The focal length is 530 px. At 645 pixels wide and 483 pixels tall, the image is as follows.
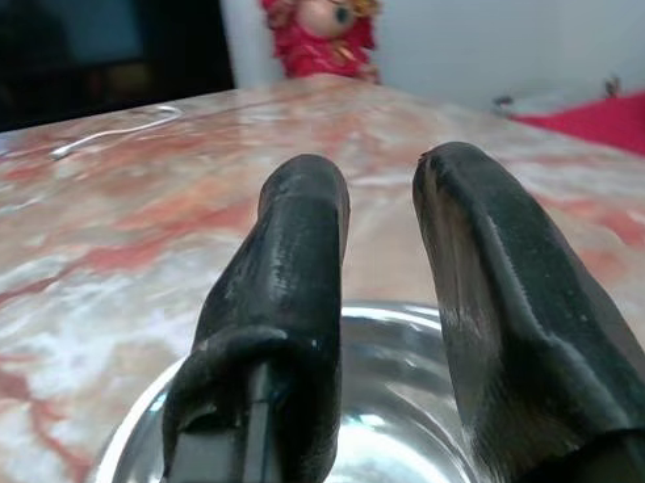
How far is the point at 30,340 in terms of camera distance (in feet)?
0.989

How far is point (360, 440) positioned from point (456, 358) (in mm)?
131

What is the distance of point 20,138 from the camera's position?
0.724 meters

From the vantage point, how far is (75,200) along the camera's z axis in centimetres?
48.6

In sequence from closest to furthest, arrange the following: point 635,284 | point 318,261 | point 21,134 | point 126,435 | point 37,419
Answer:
point 318,261, point 126,435, point 37,419, point 635,284, point 21,134

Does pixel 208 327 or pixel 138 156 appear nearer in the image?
pixel 208 327

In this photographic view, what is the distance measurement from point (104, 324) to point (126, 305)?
21 millimetres

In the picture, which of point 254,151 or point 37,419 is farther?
point 254,151

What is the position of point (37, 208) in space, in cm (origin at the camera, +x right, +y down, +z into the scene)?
(-26.4, -3.1, 47.9)

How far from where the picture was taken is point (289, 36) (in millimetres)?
1171

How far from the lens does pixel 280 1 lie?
112.3cm

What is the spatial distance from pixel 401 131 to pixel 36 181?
0.402m

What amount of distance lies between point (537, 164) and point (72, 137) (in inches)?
23.13

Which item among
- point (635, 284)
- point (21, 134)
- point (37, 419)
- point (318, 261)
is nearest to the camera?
point (318, 261)

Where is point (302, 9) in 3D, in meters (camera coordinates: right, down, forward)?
(-0.044, -0.508, 1.129)

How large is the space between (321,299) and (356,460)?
0.150 meters

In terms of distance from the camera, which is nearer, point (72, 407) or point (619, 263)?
point (72, 407)

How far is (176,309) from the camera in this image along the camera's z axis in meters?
0.318

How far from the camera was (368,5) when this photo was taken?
1176mm

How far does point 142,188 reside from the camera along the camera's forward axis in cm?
49.8

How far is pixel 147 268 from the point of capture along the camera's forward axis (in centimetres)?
36.2

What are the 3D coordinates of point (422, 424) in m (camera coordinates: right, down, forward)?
(0.037, 0.069, 0.201)

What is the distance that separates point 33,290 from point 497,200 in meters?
0.353
